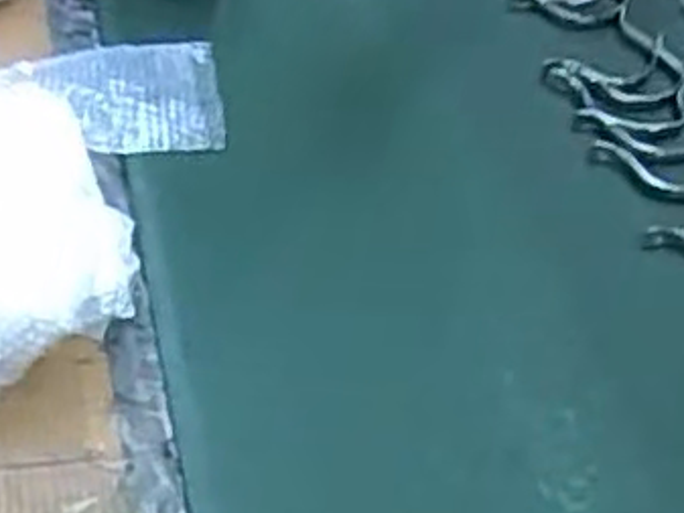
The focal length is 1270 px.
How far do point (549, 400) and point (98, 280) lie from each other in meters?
0.275

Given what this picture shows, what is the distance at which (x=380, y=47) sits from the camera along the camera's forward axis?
1.062 m

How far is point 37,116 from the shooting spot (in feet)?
2.532

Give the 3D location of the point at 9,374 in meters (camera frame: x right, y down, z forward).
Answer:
(-0.179, 0.063, 0.672)

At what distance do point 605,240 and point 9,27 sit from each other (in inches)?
18.26

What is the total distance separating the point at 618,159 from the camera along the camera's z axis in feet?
3.035

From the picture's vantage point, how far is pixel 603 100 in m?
0.973

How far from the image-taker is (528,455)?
29.28 inches

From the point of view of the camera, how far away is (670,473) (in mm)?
740

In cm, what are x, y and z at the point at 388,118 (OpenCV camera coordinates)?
(3.7, -11.2, 104.8)

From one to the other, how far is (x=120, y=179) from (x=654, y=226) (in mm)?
366

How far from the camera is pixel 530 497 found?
0.726 metres

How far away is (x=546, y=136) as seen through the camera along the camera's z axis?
95.5cm

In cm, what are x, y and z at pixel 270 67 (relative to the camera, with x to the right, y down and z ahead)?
(-5.9, -15.6, 105.3)

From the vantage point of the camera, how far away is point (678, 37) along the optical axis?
3.370ft

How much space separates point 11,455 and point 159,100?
1.007 feet
